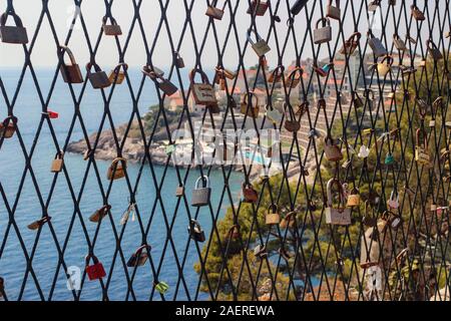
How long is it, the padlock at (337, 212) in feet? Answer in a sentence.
The length of the padlock at (337, 212) is about 0.3 ft.
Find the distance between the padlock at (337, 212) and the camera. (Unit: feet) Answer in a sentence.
The estimated depth of the padlock at (337, 212) from the camera is 5.6 ft.
